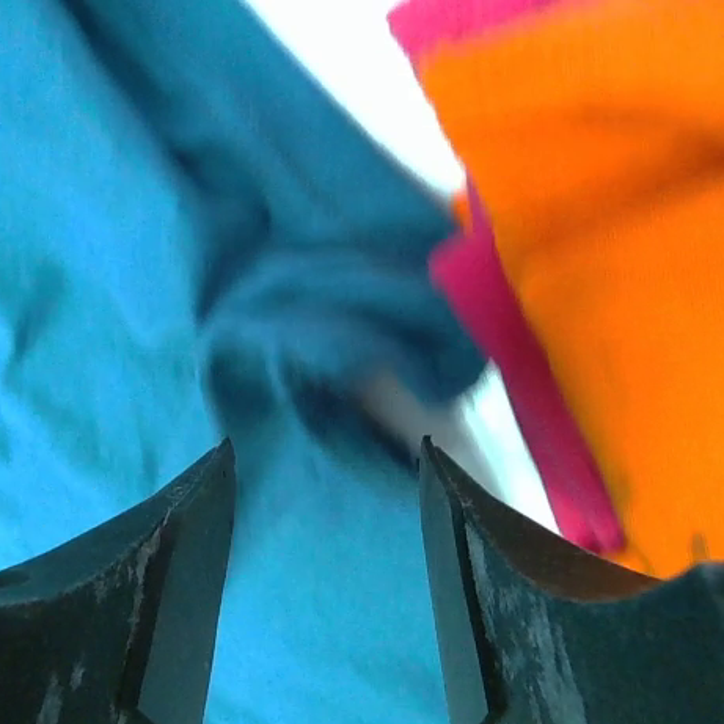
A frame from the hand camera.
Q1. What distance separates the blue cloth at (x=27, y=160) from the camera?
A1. 17.3 centimeters.

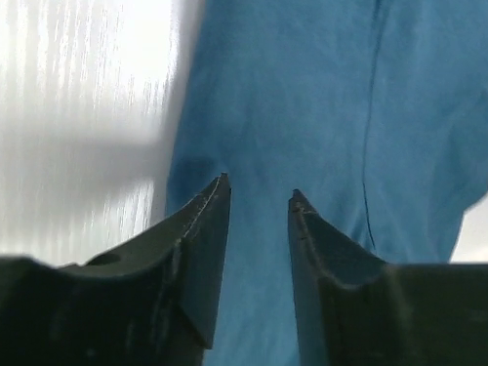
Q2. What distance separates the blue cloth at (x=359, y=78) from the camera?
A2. 19.7 centimeters.

